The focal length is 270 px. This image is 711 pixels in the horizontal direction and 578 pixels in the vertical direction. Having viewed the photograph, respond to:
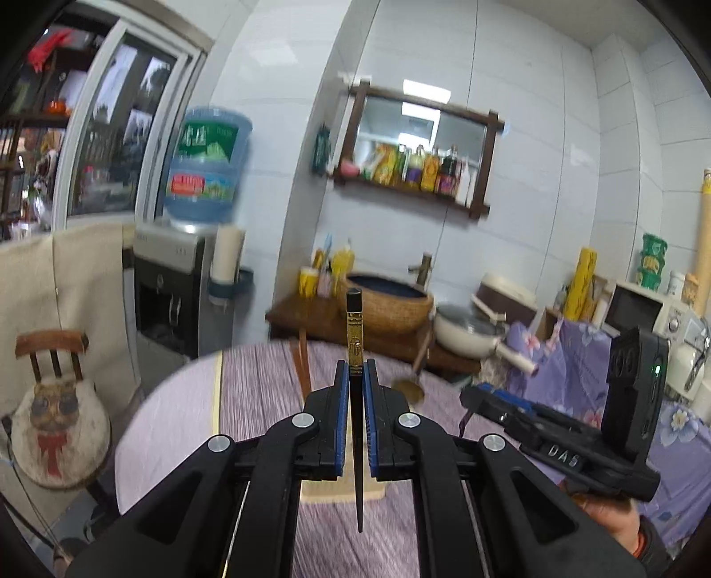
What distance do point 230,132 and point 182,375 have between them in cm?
69.8

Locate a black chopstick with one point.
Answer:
[354,325]

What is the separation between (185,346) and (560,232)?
5.754ft

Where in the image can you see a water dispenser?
(178,294)

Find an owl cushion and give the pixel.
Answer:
(58,423)

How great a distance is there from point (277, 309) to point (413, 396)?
0.739 m

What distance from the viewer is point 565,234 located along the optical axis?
110.1 cm

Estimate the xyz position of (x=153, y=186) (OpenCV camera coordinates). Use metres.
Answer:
(-0.752, -0.414, 0.743)

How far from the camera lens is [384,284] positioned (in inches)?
46.72

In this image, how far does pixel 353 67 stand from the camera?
3.255 ft

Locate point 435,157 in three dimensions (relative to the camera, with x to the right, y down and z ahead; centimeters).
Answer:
(34.5, -61.6, 104.6)

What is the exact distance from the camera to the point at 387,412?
84 millimetres

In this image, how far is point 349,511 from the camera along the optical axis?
298 mm

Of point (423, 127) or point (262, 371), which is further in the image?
point (423, 127)

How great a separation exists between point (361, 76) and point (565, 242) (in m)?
1.363

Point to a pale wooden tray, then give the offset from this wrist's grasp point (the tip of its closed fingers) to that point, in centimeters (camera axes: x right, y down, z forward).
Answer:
(342, 491), offset (-1.8, 23.0, 17.5)

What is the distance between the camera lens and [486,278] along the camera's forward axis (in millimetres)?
1113

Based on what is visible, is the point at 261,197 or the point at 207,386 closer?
the point at 207,386

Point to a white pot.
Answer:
(463, 333)

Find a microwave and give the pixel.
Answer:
(645, 307)

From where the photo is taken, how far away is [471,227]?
1179mm

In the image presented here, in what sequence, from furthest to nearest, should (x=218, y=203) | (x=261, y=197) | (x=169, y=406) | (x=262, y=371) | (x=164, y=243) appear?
(x=261, y=197) > (x=218, y=203) > (x=164, y=243) > (x=262, y=371) > (x=169, y=406)

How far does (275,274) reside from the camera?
3.106 ft
